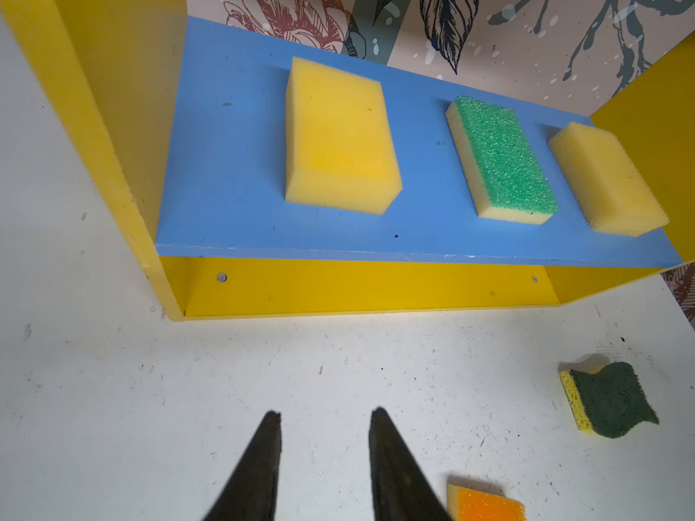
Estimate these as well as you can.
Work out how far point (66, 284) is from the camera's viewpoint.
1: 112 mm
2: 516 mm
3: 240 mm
3
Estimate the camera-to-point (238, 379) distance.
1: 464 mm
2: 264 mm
2
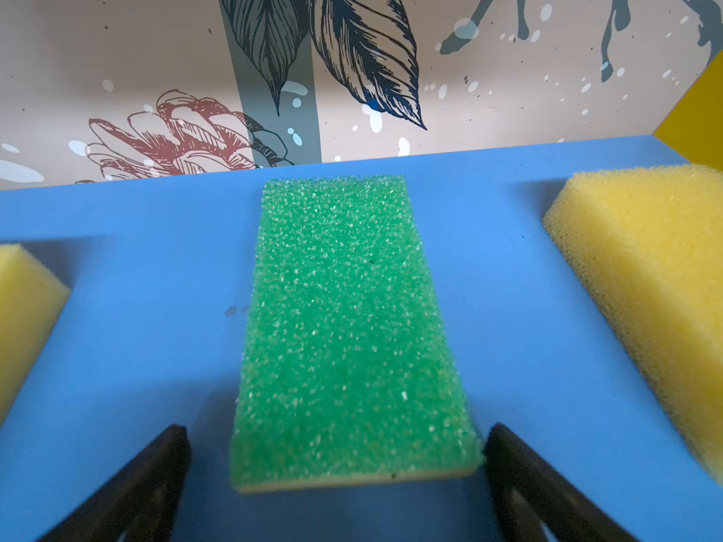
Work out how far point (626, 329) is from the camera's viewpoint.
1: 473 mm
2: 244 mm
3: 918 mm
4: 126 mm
4
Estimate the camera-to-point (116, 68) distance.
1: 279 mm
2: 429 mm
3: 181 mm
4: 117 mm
1
